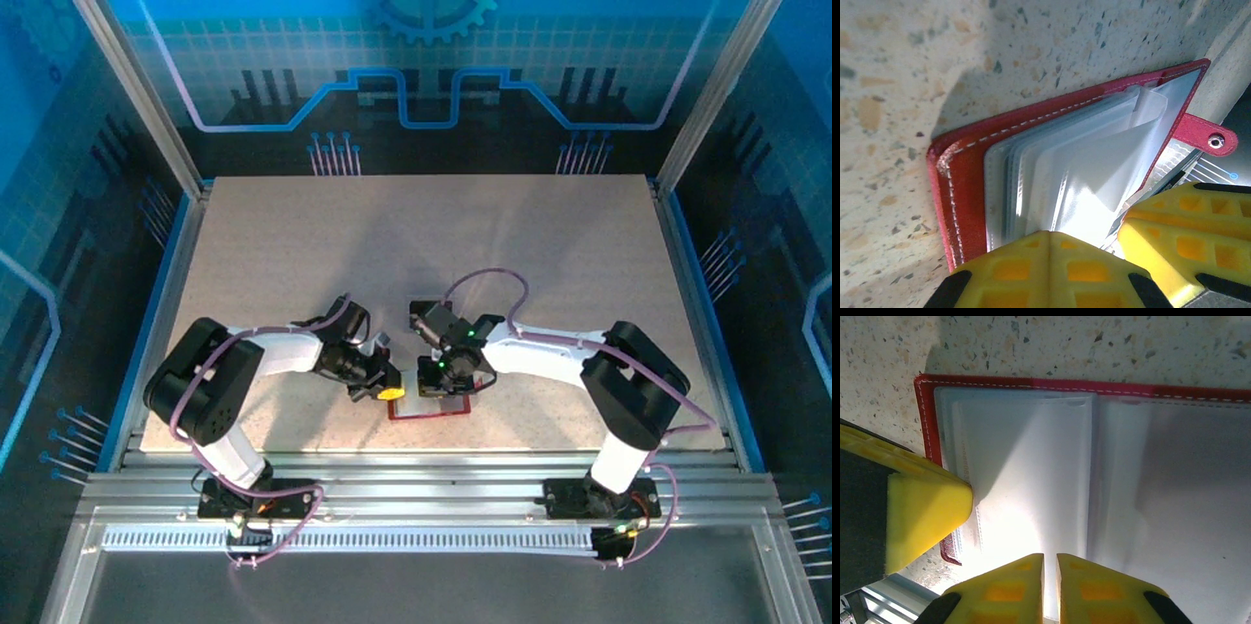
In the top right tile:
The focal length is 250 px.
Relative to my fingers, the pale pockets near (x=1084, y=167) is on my right.
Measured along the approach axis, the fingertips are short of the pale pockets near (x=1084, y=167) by 0.7 inches.
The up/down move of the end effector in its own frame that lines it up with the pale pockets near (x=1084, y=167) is 1.0 inches up.
